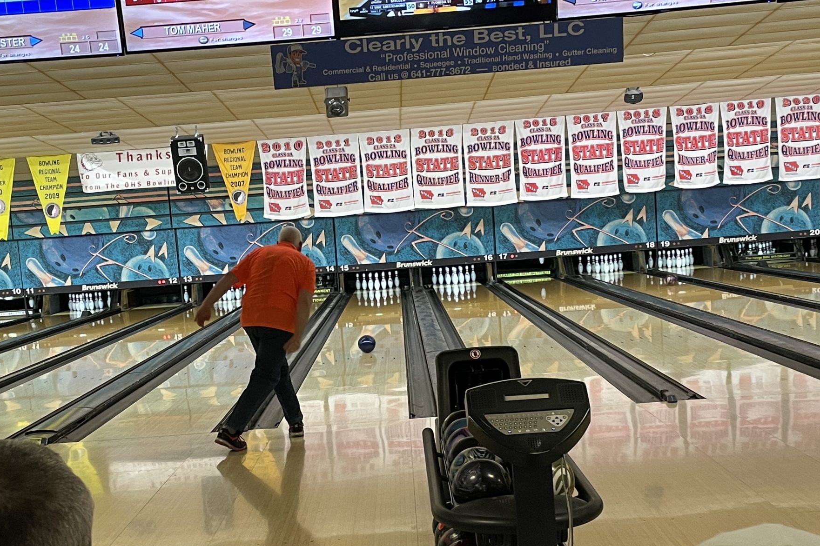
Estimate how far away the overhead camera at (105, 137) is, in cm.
921.1
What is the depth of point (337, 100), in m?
6.508
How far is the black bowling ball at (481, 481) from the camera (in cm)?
233.6
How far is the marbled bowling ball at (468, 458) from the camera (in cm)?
244.7
